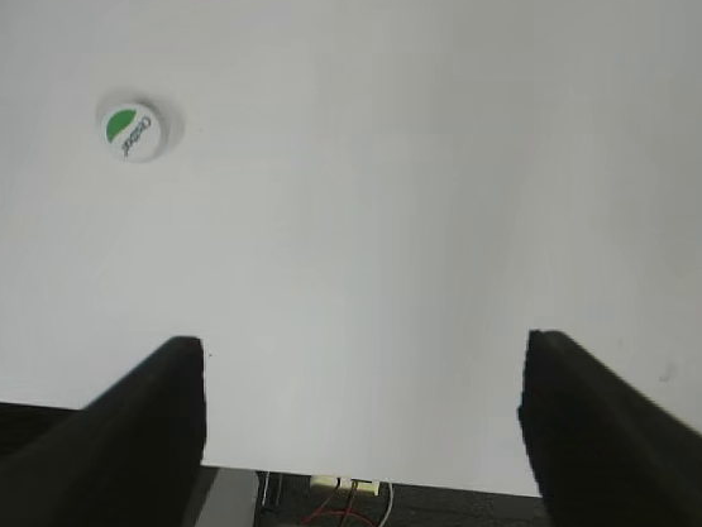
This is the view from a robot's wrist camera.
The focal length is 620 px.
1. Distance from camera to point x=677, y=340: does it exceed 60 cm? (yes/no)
No
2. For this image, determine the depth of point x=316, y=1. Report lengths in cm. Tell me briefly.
Approximately 31.3 cm.
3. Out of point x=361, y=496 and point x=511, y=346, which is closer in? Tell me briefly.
That would be point x=511, y=346.
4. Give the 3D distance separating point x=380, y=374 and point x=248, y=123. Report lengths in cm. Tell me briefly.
Close to 15.1 cm.
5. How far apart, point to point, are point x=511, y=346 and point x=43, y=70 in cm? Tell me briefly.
Best guess: 28.0 cm.
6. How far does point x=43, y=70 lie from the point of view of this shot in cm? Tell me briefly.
About 31.6 cm from the camera.
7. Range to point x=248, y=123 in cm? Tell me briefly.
Roughly 32.0 cm from the viewpoint.
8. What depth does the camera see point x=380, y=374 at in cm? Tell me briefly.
That's 33.9 cm.
